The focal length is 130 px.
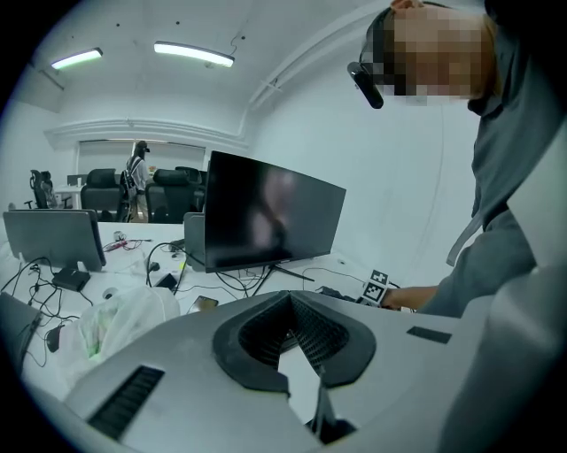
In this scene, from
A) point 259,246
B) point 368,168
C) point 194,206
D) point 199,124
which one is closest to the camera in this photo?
point 259,246

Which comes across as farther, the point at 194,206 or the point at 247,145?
the point at 247,145

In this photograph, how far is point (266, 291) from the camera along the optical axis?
0.503 meters

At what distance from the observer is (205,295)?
40.0cm

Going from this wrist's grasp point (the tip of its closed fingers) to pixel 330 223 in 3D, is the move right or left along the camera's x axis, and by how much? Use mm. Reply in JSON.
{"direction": "right", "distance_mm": 215}

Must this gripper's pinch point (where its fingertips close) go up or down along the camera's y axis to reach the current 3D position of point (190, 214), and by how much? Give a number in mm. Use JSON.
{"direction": "up", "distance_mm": 94}

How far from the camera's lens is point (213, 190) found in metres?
0.331

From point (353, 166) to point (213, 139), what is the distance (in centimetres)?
294.9

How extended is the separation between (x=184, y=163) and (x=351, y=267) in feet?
12.147

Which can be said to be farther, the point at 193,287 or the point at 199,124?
the point at 199,124

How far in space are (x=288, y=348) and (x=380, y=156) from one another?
121.9 cm

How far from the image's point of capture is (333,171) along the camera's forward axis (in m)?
1.153

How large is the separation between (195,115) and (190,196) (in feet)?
6.961

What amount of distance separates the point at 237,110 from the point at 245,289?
346.0 cm

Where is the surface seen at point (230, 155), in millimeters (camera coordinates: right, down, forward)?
(-150, -193, 327)

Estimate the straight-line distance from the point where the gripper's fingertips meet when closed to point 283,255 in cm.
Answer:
43.9

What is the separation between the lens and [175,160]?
7.822 ft

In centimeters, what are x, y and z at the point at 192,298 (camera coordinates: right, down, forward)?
(-31.7, 25.1, 37.0)

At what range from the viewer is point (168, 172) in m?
1.113

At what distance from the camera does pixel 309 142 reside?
139.4 cm

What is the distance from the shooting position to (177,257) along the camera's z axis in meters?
0.537

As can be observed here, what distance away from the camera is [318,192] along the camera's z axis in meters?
0.545

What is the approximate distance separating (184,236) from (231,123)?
308.8 centimetres

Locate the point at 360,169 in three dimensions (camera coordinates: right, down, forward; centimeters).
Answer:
(59.7, -45.1, 94.4)

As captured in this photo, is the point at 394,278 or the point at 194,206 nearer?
the point at 394,278

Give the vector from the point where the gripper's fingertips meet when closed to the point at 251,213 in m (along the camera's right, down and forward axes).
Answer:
(-0.116, -0.091, 0.303)

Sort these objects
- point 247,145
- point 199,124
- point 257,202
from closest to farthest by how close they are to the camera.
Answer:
point 257,202 → point 199,124 → point 247,145
